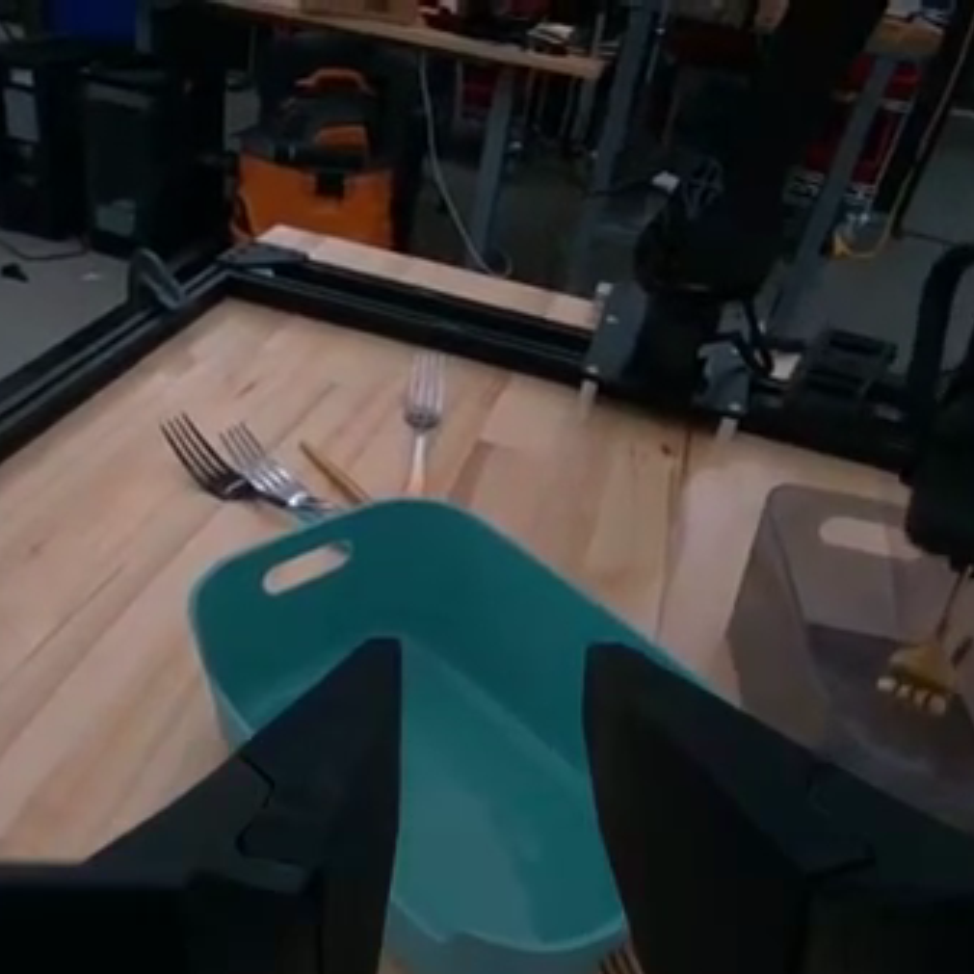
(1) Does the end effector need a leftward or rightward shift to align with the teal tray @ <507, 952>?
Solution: Hmm, right.
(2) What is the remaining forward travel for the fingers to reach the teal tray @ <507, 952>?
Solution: Estimated 129 mm.
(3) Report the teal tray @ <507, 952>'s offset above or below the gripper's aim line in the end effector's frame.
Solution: You'd move 165 mm down.
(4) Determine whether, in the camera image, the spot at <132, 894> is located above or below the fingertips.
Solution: The spot at <132, 894> appears below the fingertips in the camera image.
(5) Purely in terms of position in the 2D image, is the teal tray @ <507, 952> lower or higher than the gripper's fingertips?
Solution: In the 2D image, the teal tray @ <507, 952> appears lower than the gripper's fingertips.
